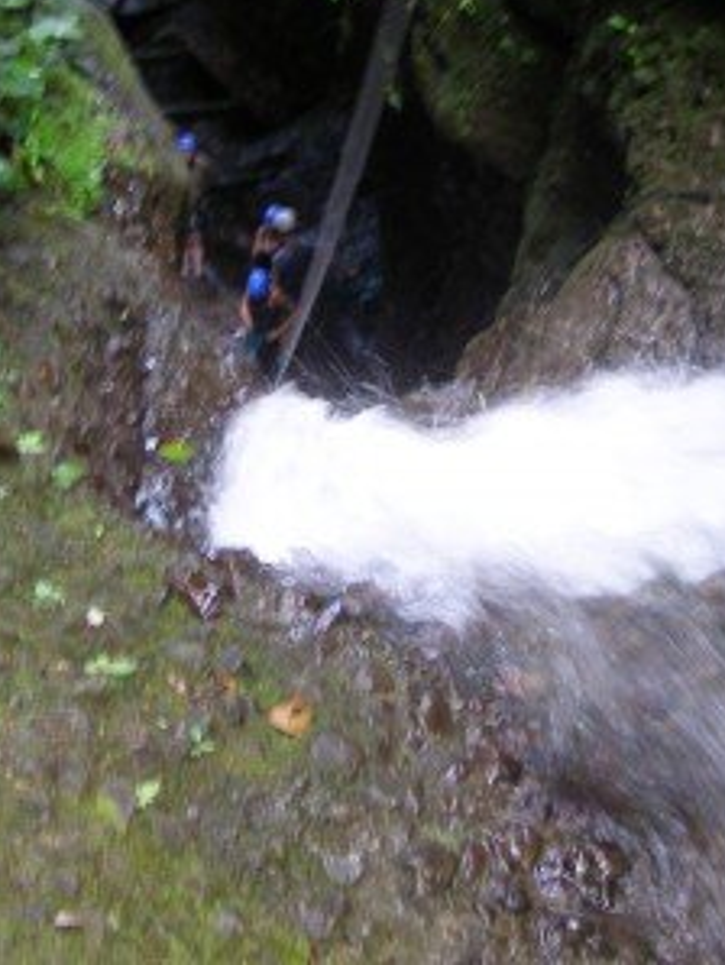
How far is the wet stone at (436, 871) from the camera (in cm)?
297.1
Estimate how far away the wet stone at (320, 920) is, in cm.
276.0
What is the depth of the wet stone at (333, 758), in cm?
320.7
